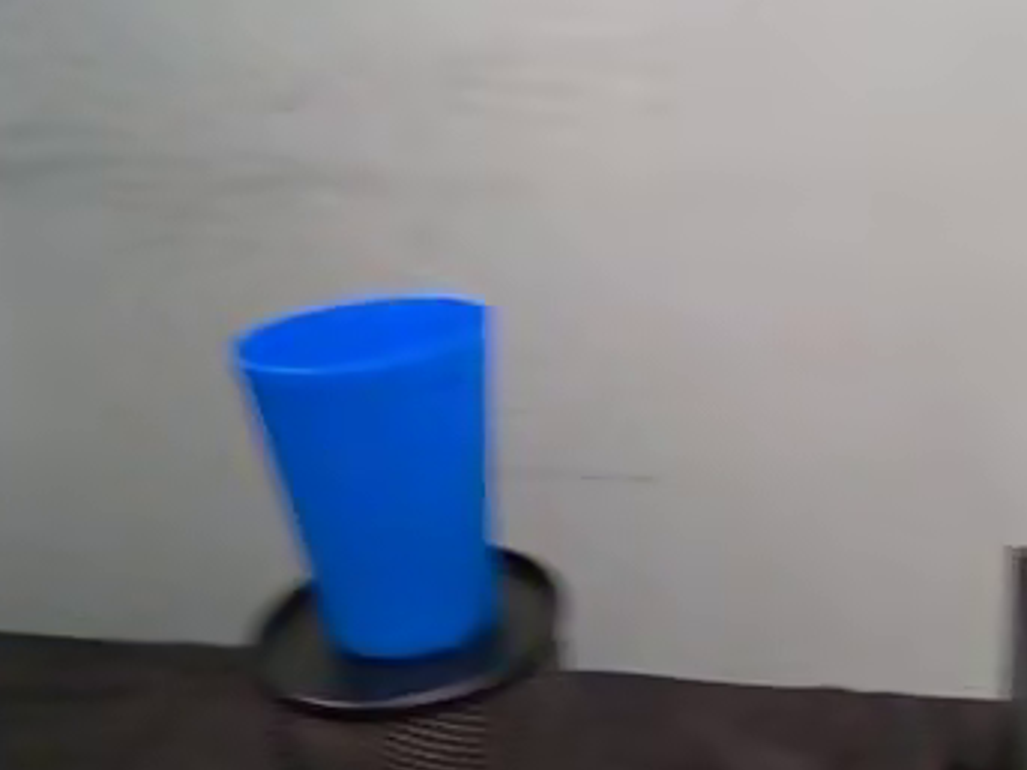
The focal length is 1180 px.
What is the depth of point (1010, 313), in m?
0.678
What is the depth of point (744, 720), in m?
0.432
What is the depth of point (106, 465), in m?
0.837
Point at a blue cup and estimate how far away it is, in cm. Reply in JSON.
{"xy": [366, 387], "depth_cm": 26.7}
